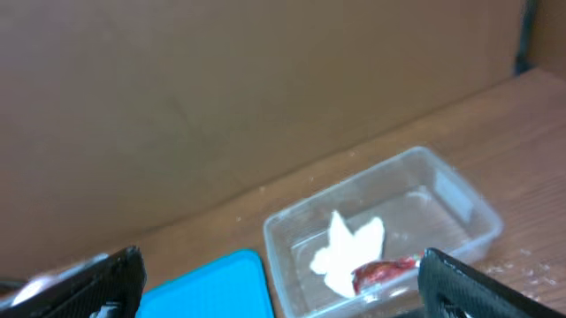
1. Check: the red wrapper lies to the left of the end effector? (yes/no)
no
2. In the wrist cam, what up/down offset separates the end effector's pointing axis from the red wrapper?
274 mm down
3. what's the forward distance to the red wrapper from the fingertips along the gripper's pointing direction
261 mm
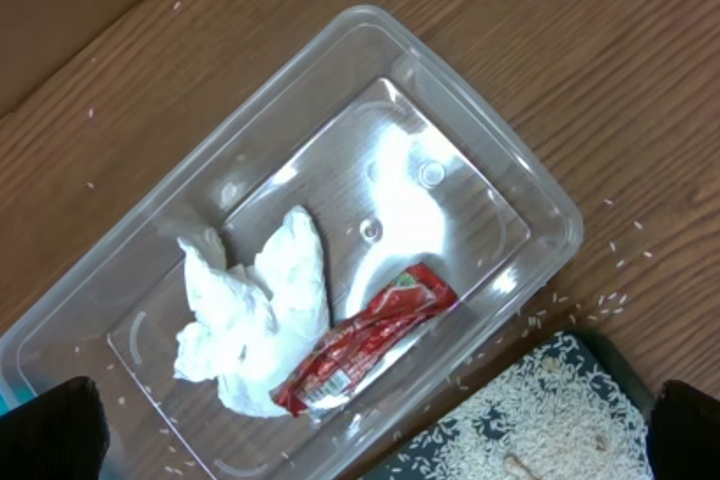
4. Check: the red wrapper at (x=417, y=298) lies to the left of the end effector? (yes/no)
no
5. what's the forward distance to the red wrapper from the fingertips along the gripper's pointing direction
253 mm
